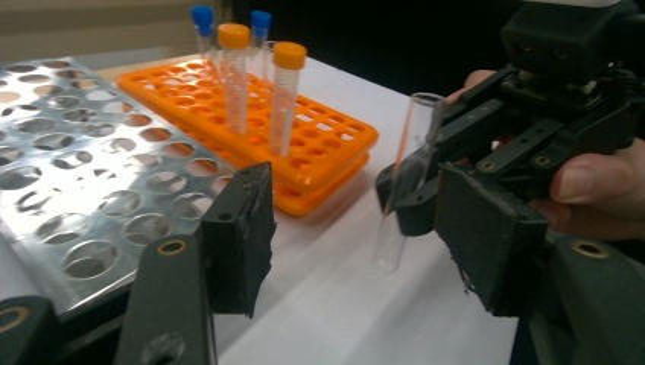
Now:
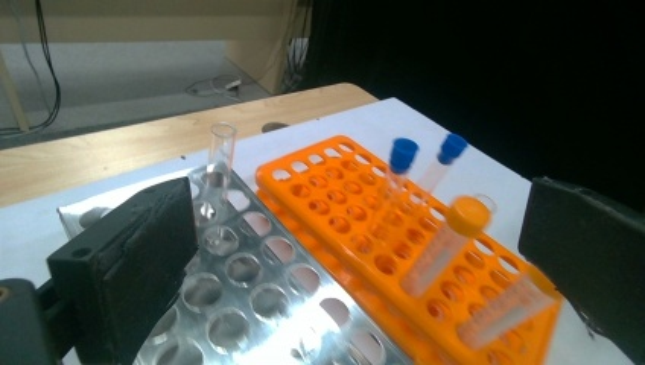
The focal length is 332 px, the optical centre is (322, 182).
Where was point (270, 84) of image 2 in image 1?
hidden
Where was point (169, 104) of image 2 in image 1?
hidden
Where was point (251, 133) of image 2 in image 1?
hidden
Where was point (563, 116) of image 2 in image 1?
[462, 60]
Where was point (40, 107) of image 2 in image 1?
out of view
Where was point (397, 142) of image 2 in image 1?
[196, 8]
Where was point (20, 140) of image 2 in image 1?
out of view
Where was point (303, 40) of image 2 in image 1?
hidden
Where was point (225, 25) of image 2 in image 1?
[151, 32]
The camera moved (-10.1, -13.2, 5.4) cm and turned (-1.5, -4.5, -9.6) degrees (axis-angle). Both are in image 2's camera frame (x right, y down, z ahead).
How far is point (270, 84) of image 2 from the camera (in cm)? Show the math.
In image 1: hidden, so can't triangulate
Depth by eye ≈ 185.5 cm
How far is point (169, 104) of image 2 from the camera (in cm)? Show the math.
In image 1: hidden, so can't triangulate
Depth by eye ≈ 160.3 cm
